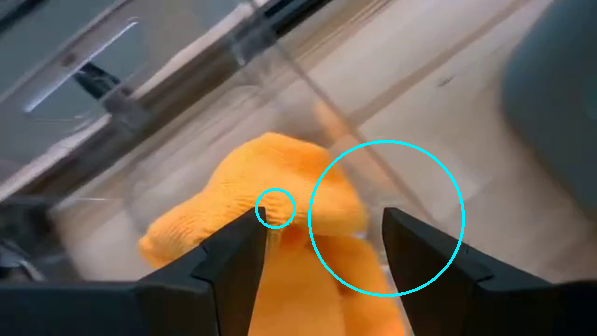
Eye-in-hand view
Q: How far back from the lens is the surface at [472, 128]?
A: 219mm.
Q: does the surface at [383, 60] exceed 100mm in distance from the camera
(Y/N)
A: Y.
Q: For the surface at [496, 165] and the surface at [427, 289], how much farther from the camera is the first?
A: 138mm.
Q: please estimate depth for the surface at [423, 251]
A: 77mm.
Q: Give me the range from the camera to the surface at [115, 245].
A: 247mm.
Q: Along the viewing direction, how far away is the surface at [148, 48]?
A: 257mm.
